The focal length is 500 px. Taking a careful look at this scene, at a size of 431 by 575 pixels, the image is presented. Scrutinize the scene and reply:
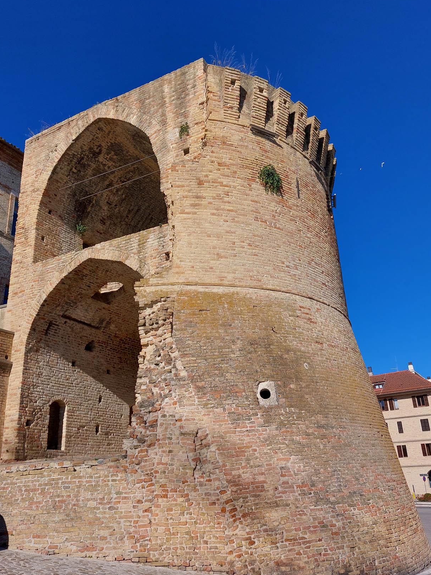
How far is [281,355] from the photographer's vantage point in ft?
29.7

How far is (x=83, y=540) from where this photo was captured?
25.0 ft

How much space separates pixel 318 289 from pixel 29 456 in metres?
7.63

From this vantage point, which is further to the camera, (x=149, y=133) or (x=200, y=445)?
(x=149, y=133)

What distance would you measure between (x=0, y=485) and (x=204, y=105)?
843 centimetres

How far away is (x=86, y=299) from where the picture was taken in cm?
1295

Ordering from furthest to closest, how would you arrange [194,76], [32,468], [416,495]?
[416,495] > [194,76] > [32,468]

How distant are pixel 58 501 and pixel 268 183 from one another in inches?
288

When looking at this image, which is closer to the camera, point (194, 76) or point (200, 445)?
point (200, 445)

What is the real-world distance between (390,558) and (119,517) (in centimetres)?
417

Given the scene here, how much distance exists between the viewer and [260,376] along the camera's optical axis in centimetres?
858

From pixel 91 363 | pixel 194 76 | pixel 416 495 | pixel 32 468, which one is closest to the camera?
pixel 32 468

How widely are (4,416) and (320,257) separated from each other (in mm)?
8282

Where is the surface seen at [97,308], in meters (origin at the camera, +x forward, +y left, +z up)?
(13.45, 3.17, -0.57)

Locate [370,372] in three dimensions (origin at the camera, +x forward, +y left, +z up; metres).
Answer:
(45.27, -13.94, -7.59)

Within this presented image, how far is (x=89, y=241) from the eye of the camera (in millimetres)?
14974

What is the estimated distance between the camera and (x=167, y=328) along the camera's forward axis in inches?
356

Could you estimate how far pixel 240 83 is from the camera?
11.2 metres

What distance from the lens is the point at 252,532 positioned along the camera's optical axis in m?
7.11

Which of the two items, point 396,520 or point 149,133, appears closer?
point 396,520

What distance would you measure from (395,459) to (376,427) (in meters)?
0.79

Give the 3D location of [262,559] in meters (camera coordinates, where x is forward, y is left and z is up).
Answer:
(6.99, -0.64, -3.69)

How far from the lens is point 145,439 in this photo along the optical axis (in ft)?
26.7
